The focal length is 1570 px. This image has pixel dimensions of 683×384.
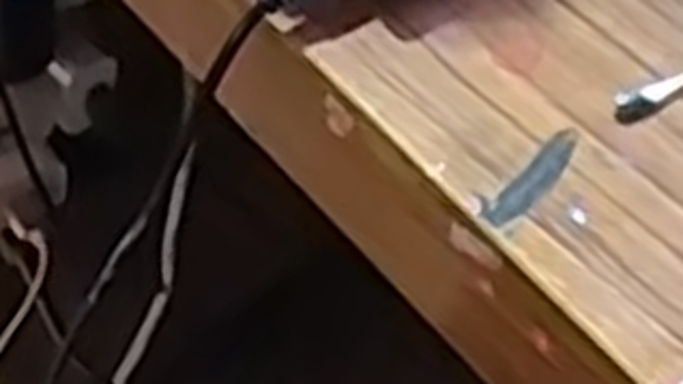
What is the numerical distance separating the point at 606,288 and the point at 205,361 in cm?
80.9

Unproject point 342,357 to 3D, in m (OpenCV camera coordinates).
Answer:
(0.001, 0.113, 1.085)

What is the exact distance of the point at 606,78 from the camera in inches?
13.77

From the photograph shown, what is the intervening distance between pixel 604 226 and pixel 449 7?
0.067 meters

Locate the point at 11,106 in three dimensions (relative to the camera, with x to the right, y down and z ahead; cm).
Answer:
(-13.9, -3.6, 65.7)

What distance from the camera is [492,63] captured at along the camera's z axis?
35.1 centimetres

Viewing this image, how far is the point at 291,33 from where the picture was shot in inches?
14.00

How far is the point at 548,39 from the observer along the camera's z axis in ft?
1.167

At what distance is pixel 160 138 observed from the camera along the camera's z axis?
2.487 feet

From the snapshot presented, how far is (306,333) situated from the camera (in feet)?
3.582

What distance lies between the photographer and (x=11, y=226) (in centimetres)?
69.7

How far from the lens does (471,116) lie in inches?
13.46

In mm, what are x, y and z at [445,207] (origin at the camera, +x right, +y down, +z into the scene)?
(22, 3, 334)

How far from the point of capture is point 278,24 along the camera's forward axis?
353 millimetres
